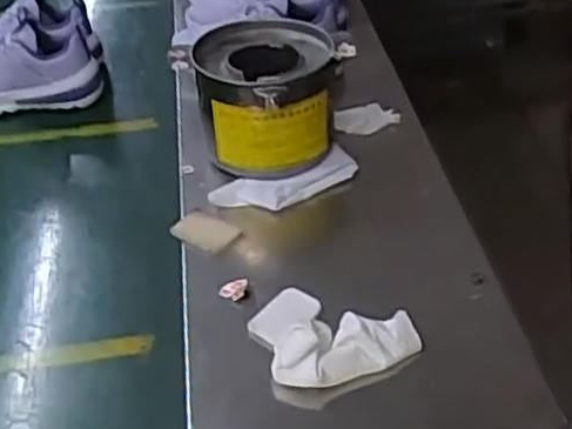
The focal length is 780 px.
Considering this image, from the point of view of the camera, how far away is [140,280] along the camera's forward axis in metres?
0.743

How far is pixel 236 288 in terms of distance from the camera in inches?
25.81

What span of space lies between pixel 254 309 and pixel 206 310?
40 mm

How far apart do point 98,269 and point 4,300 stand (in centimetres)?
8.7

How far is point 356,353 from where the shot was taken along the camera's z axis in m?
0.590

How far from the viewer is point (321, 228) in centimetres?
74.6

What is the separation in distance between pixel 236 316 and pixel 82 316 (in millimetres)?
152

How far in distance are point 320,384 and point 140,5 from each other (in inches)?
30.17

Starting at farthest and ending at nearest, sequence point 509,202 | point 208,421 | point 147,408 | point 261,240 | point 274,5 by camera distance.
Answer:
1. point 509,202
2. point 274,5
3. point 261,240
4. point 147,408
5. point 208,421

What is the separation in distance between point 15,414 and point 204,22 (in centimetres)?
55.8

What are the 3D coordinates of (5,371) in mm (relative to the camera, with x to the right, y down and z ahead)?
(-229, 128, 642)

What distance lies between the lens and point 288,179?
0.762 meters

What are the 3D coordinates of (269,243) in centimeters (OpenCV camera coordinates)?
(-1.5, 2.8, 73.1)

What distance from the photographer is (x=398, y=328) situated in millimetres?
610

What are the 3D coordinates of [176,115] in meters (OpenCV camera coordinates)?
(-0.129, -0.116, 0.919)

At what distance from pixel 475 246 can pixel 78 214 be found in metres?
0.389

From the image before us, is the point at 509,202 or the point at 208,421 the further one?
the point at 509,202

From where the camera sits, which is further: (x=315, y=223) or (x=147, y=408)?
(x=315, y=223)

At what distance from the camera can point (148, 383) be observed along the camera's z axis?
65.1cm

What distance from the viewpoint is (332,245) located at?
727 millimetres

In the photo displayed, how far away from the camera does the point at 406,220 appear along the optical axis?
2.457 feet

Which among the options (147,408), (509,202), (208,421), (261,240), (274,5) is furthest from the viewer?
(509,202)

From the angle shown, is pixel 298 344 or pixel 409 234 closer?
pixel 298 344
